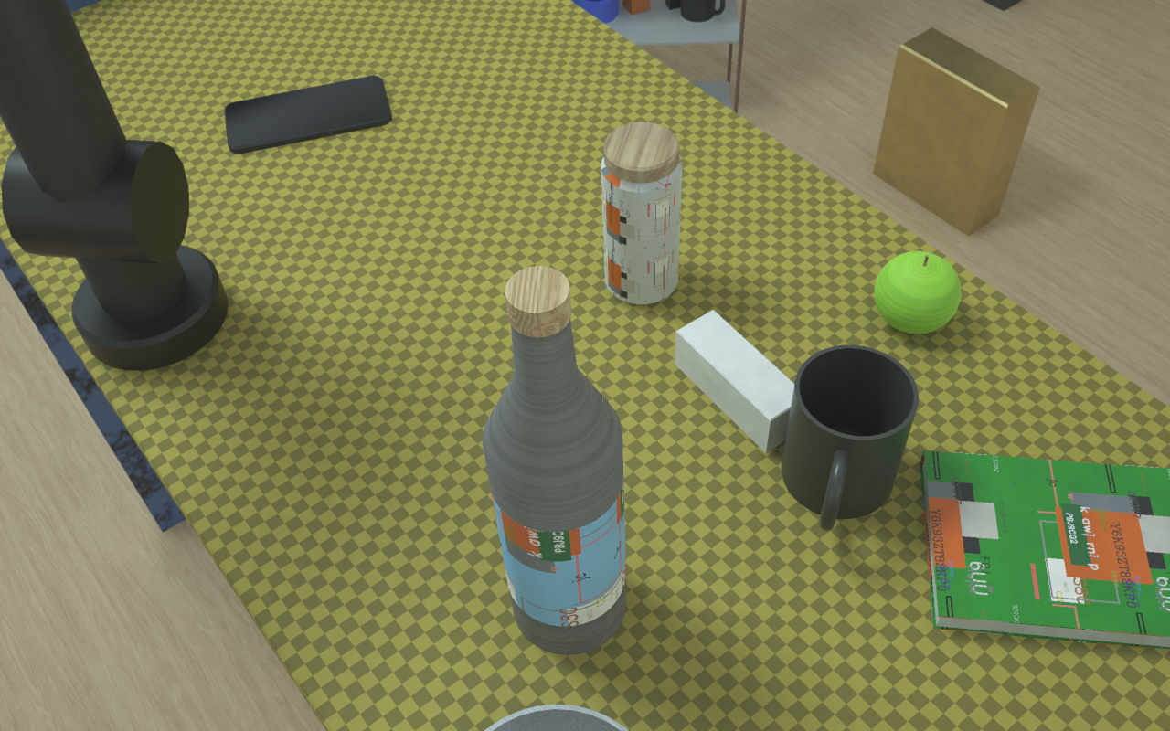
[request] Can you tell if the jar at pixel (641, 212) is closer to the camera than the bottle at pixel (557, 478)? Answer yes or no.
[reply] no
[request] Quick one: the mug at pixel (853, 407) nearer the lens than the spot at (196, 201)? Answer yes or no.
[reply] yes
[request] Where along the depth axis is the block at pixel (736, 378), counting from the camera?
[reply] 32.2in
